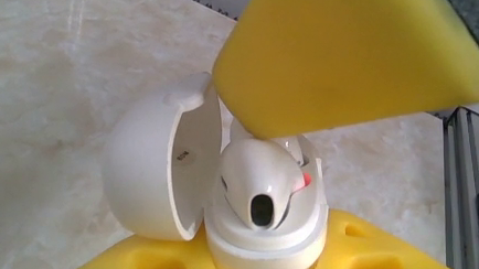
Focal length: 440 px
Scanning the image column by column from left to right, which do you reach first, the lid @ (162, 152) or the small white plastic earbud @ (261, 174)?
A) the small white plastic earbud B) the lid
B
Which side of the lid @ (162, 152) would you tap to send it toward the middle of the picture, left or right?
A) right B) left
B
